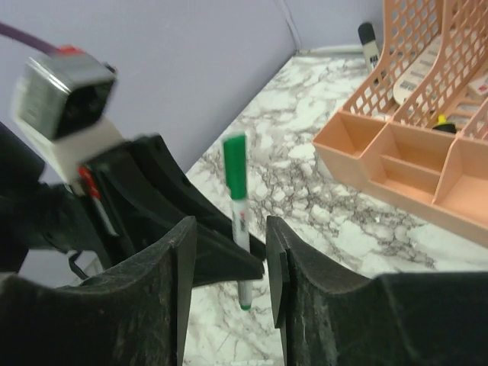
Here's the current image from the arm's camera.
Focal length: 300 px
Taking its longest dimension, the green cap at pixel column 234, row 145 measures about 4.0 centimetres.
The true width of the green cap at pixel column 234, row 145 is 1.2 centimetres.
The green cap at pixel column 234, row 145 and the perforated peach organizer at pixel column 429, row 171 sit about 26.5 centimetres from each other.
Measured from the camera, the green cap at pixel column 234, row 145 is 17.1 centimetres away.
